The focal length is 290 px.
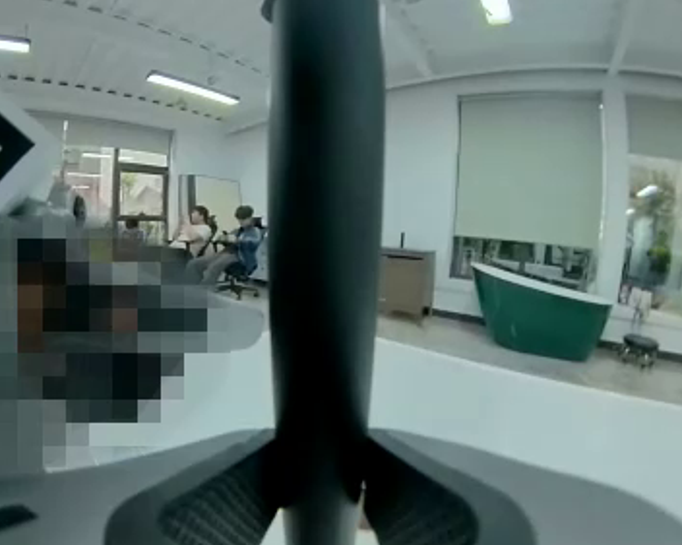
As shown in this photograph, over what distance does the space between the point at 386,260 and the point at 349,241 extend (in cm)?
282.7

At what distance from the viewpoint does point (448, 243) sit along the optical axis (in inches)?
123.73

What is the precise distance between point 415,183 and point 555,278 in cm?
182.5

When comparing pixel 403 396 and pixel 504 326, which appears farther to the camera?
pixel 504 326

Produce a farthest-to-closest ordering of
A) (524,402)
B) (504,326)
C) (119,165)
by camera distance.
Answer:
(119,165), (504,326), (524,402)

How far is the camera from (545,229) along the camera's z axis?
262.6 cm

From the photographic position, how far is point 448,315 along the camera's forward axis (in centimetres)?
318.7

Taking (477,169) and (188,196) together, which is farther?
(188,196)

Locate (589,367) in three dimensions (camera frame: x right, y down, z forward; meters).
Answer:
(2.013, 0.747, 1.883)

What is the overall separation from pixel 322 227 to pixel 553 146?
3458mm

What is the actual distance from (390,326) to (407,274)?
1.749 feet

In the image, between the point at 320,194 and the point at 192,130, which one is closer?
the point at 320,194

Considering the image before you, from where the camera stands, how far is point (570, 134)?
235.0 centimetres

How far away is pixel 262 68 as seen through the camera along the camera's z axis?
2.973m

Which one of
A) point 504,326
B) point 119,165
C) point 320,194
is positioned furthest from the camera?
point 119,165

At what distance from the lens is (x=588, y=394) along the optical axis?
492 millimetres

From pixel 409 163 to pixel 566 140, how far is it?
5.573 feet

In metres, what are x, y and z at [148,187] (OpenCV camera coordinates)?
(-2.926, -1.323, 3.841)

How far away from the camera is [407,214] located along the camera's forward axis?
333.2cm

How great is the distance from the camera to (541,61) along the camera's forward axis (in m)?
2.156

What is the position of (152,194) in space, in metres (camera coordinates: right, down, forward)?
(-2.889, -1.212, 3.905)

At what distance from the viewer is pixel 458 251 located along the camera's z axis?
3.140 meters

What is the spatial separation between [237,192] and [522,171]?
13.627ft
